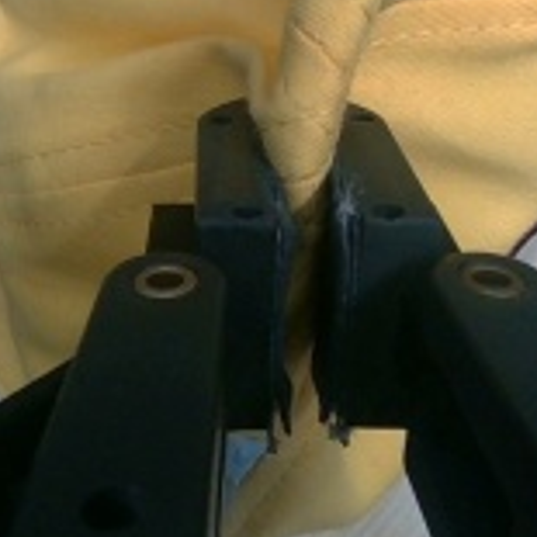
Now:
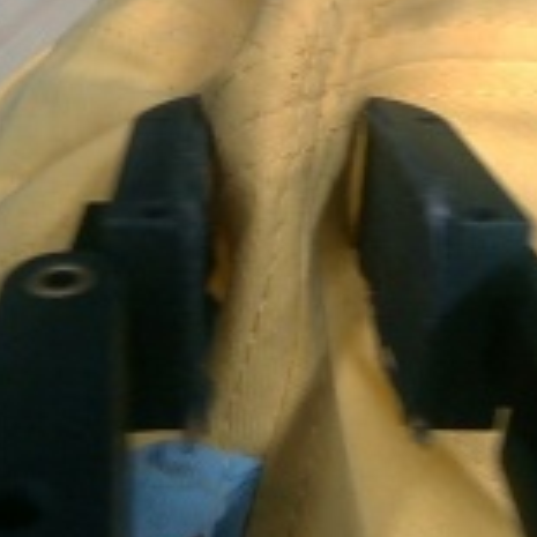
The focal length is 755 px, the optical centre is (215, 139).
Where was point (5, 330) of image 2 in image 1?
on the gripper
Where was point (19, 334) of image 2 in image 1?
on the gripper
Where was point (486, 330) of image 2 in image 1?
on the gripper
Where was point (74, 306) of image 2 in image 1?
on the gripper
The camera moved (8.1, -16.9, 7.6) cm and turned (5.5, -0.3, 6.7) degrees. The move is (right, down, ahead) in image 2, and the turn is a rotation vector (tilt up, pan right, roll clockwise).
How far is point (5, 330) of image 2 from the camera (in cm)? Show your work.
Match in image 1: it moves with the camera, so can't triangulate
Estimated depth ≈ 6.5 cm
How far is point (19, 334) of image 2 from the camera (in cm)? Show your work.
Match in image 1: it moves with the camera, so can't triangulate
Estimated depth ≈ 6.5 cm
